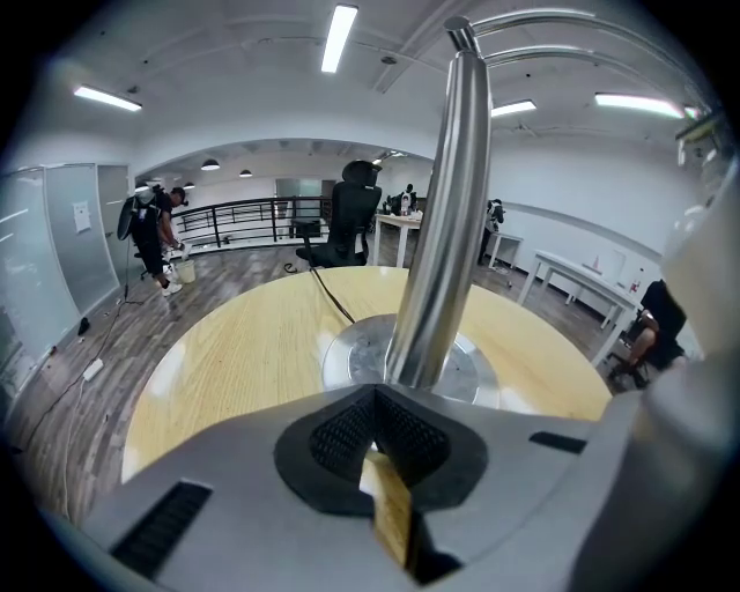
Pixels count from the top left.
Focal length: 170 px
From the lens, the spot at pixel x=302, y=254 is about 1.4 m away.
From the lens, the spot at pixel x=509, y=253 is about 3.4 m away.
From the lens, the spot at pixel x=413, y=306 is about 0.1 m away.
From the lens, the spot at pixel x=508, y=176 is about 2.9 m away.
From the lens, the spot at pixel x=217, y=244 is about 2.9 m away.
